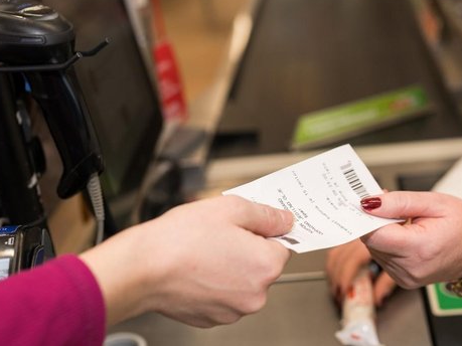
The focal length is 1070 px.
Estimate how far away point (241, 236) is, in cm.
68.0
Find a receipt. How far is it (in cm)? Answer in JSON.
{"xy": [320, 199], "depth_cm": 74.6}
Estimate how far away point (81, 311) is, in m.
0.609
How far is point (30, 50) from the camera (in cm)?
70.7
